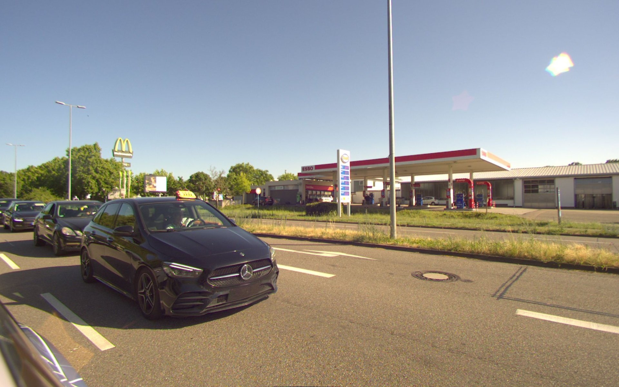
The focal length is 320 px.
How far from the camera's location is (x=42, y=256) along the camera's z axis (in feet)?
28.5

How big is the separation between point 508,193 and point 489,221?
1239 inches

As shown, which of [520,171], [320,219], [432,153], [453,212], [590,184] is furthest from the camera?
[520,171]

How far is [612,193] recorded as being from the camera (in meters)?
42.0

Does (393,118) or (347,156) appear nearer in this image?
(393,118)

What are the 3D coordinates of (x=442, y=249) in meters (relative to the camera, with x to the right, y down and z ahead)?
(3.58, 1.43, 8.35)

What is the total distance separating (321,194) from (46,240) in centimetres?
5081

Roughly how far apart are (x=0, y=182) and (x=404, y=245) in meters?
70.3

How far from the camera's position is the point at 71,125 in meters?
30.1

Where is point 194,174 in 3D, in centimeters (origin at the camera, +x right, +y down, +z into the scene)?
(-2510, -383, 7320)

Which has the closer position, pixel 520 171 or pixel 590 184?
pixel 590 184

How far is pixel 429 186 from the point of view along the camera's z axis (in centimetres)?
5744

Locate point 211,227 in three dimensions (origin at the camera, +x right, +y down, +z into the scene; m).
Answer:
(-1.43, 0.52, 4.94)

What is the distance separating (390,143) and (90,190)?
89.5 metres

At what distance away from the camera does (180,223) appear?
5917 millimetres

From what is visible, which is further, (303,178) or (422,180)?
(422,180)

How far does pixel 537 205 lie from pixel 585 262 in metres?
49.4

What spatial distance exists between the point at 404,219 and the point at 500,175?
3488cm

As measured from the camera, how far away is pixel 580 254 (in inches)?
264

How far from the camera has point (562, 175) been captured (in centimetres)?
4466

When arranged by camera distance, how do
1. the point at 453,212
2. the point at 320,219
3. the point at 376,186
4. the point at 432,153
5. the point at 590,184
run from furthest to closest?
1. the point at 376,186
2. the point at 590,184
3. the point at 432,153
4. the point at 453,212
5. the point at 320,219

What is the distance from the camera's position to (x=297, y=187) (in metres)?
55.8

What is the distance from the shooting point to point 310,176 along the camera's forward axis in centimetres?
5342
